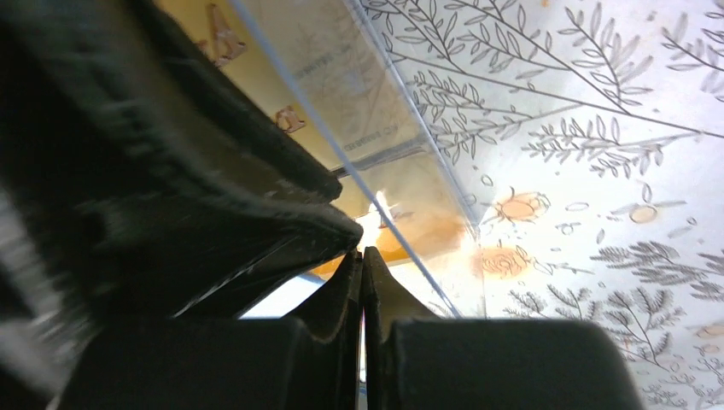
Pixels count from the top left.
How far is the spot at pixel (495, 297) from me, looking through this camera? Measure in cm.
Roughly 20.6 centimetres.
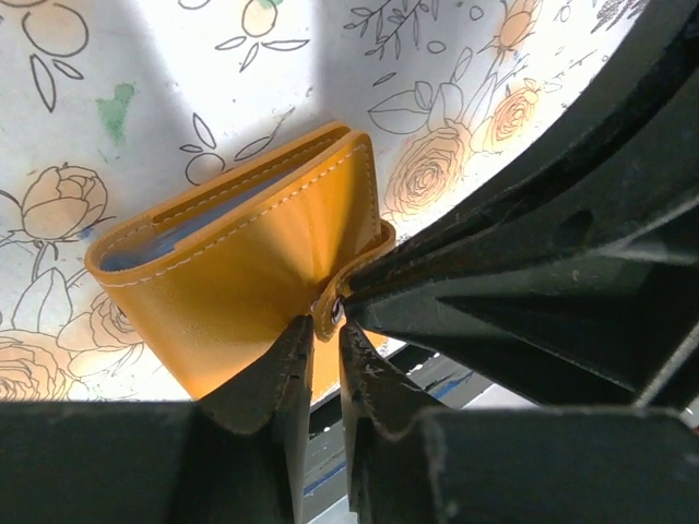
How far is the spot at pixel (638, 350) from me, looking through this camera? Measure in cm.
Roughly 10.3 centimetres.
